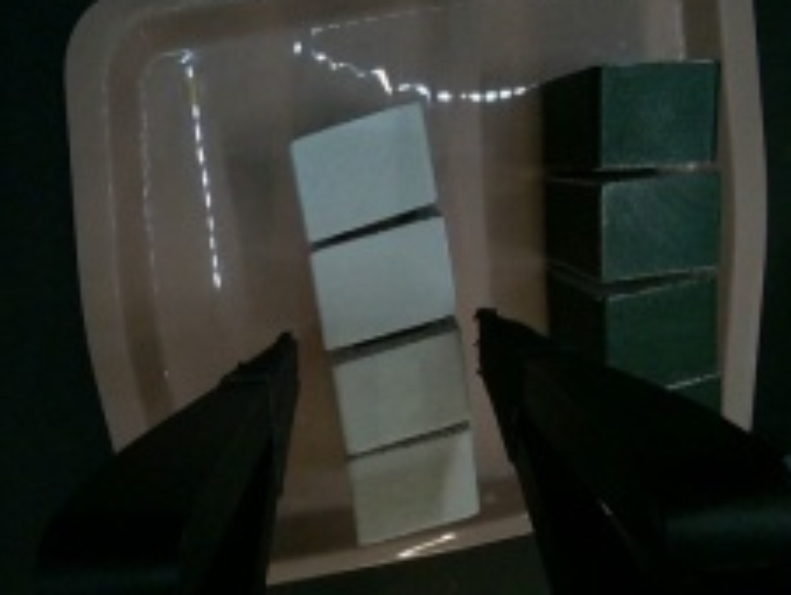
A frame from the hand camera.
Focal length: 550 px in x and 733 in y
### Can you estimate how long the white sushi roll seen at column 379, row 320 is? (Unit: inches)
It measures roughly 1.3 inches.

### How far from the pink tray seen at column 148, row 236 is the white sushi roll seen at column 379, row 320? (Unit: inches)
They're about 3.2 inches apart.

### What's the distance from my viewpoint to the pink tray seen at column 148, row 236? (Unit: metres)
It's about 0.171 metres away.

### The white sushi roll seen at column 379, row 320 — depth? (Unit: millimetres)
141 millimetres, roughly.

